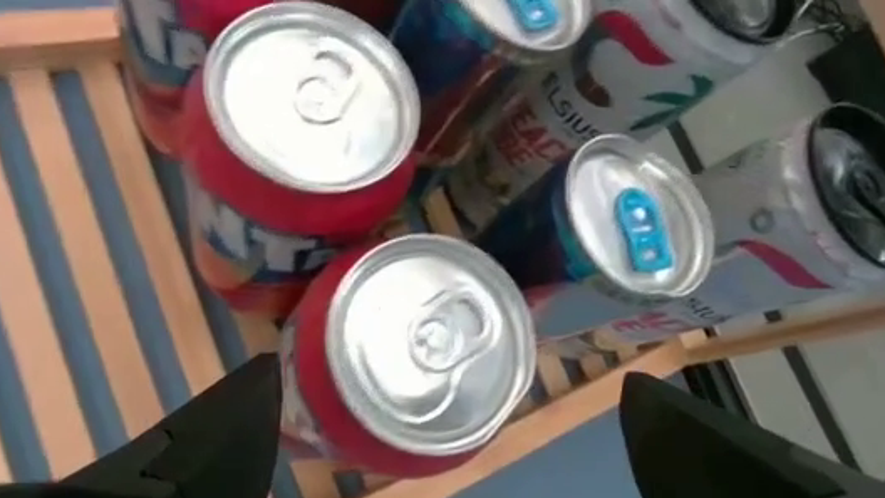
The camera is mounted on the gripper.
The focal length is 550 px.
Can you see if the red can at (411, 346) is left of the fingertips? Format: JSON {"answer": true}
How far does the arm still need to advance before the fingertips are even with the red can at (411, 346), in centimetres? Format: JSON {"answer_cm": 2.2}
